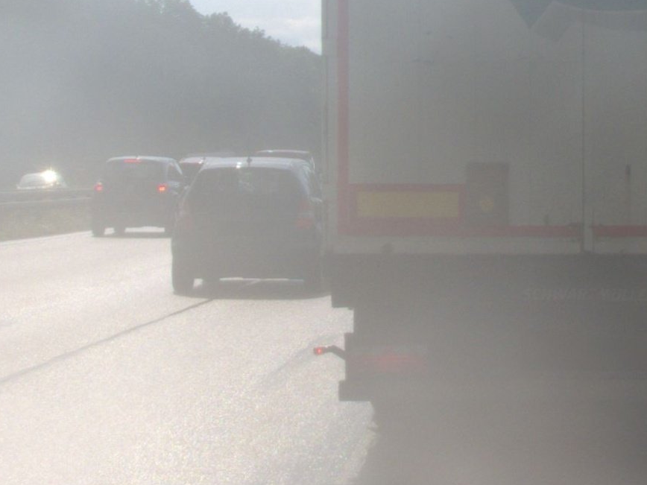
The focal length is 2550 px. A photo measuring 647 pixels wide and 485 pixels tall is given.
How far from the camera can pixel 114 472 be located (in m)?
12.3

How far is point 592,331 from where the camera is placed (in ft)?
49.1

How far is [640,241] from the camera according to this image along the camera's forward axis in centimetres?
1185

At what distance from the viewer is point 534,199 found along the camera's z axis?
12.2m

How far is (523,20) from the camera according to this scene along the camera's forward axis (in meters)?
12.0

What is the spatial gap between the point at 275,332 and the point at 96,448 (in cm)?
197

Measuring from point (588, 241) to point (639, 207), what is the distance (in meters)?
0.42

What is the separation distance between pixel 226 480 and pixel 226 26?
2145 mm

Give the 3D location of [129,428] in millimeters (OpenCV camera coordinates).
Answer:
(-1060, 1010, 14074)

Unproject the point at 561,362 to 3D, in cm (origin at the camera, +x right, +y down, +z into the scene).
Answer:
(114, 57, 1225)

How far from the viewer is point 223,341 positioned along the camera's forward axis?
11877 millimetres

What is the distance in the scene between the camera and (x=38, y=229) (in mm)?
50220

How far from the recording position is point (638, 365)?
40.0 ft

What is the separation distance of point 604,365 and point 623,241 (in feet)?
2.25

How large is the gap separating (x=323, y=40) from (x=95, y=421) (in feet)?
11.6

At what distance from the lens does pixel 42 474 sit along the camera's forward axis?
1204cm

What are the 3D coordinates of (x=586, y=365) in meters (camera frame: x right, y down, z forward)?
(1.26, 0.59, 12.23)

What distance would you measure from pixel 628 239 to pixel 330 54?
1642 millimetres
